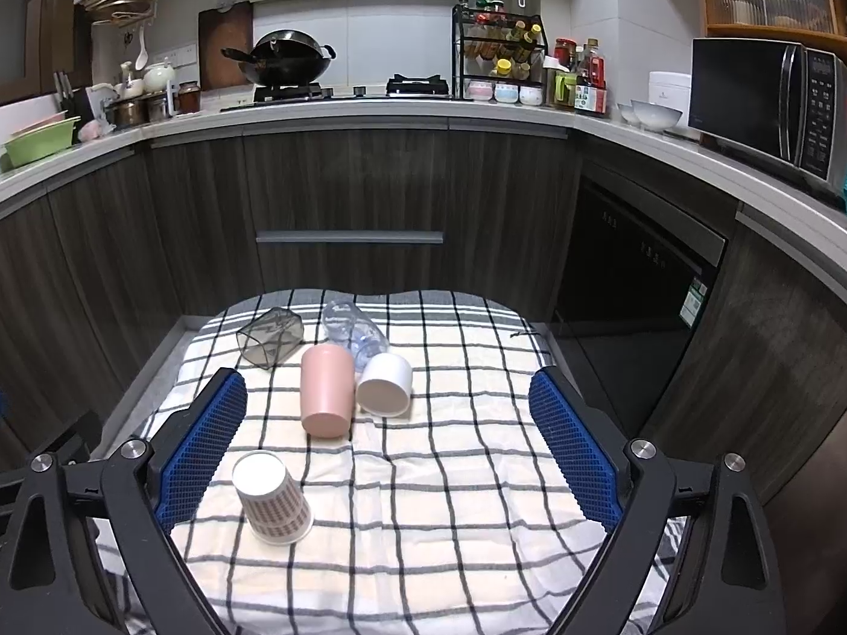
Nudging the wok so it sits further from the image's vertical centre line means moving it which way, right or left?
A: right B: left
B
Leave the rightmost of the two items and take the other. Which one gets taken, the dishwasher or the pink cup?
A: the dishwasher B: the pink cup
B
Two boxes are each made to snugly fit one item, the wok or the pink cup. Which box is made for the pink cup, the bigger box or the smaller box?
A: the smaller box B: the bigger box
A
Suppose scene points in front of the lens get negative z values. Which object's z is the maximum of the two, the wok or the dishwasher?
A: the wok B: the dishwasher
B
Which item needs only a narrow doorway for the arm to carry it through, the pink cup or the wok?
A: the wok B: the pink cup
B
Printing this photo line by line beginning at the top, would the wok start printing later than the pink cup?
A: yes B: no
B
